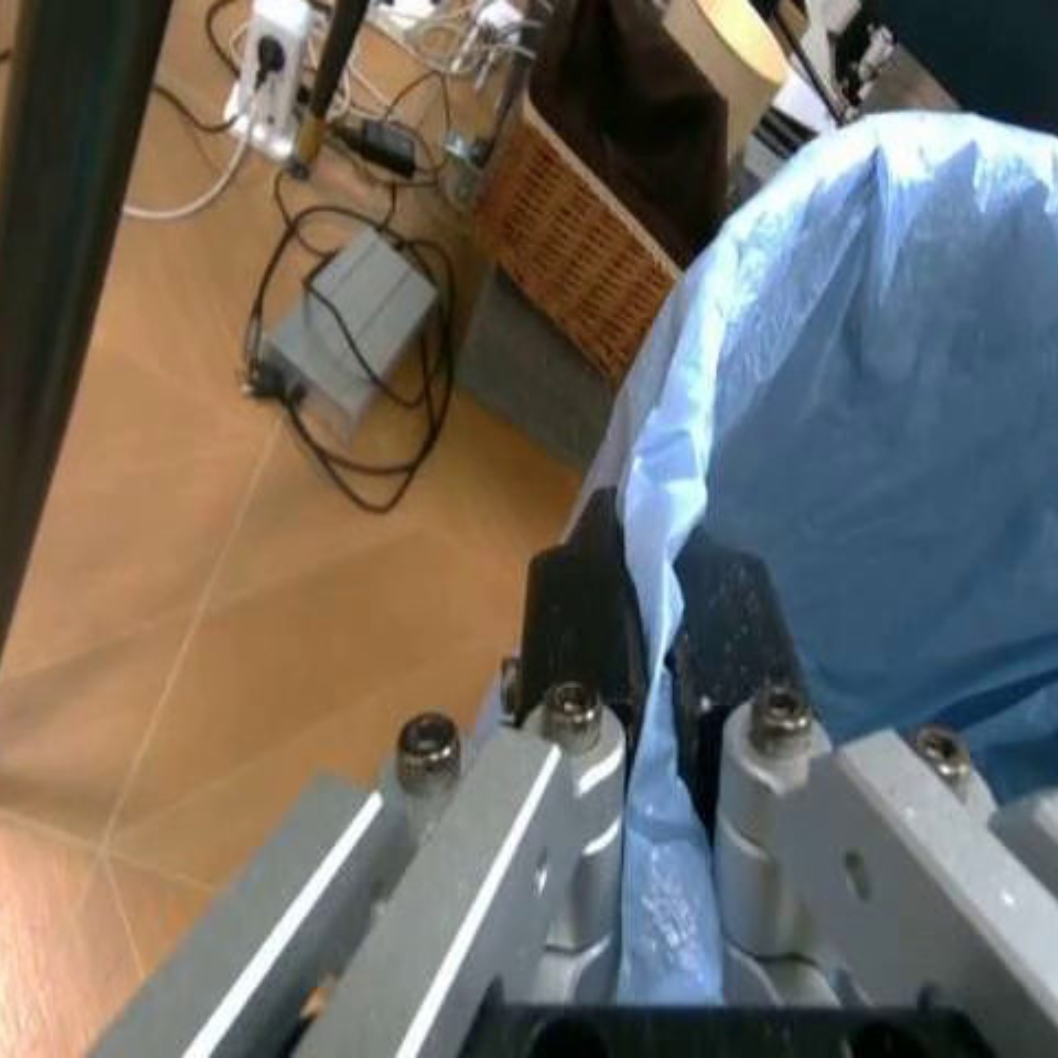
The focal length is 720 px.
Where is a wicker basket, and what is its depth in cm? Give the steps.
Location: (554, 225)
Edge pixels: (519, 283), (617, 197)
Size in pixels = √((617 - 519)² + (283 - 197)²) = 130 px
True size ≈ 18.1 cm
Distance from the camera = focal length · true size / size in pixels = 720 · 18.1 / 130 = 100.2 cm
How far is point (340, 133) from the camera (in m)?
1.201
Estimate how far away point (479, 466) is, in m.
1.073
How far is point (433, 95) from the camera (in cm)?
138.7
